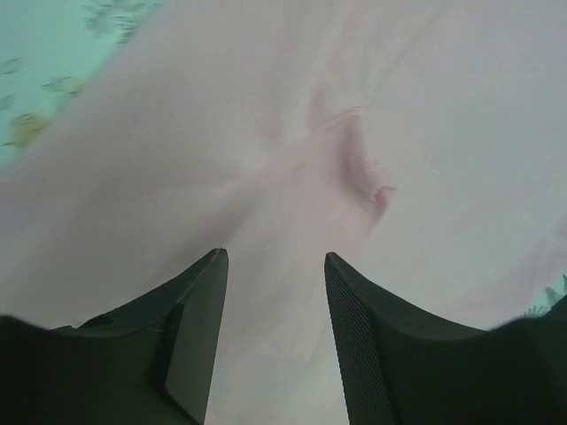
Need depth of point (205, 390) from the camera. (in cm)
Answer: 11.1
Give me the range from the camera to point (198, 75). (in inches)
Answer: 6.8
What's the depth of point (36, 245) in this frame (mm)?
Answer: 176
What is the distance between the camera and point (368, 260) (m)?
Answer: 0.240
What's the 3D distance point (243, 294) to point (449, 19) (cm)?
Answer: 20.6
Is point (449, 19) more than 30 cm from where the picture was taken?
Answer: No.
